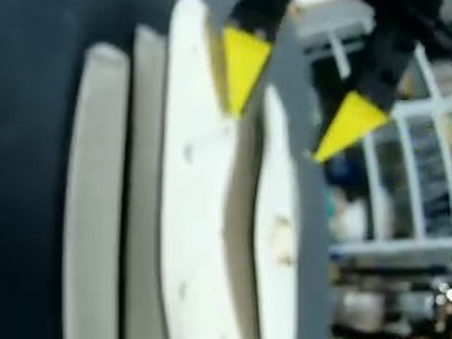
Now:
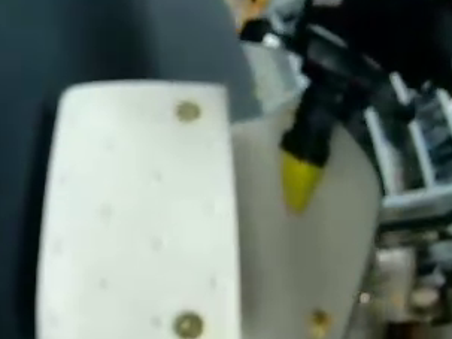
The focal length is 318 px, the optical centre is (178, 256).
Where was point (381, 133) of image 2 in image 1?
[378, 176]
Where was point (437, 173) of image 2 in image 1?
[428, 227]
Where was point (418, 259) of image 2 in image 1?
[385, 306]
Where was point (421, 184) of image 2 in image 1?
[409, 234]
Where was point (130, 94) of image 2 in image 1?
moved
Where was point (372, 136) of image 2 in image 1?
[366, 181]
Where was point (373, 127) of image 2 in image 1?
[369, 172]
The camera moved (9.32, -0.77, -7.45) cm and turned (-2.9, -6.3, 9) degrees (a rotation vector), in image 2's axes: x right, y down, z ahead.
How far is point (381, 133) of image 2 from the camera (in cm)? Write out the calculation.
Same point in image 1: (378, 176)
Lens distortion: too large to triangulate
Estimated depth: about 211.5 cm
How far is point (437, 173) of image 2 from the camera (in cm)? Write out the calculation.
Same point in image 1: (428, 227)
Lens distortion: too large to triangulate
Estimated depth: about 180.1 cm
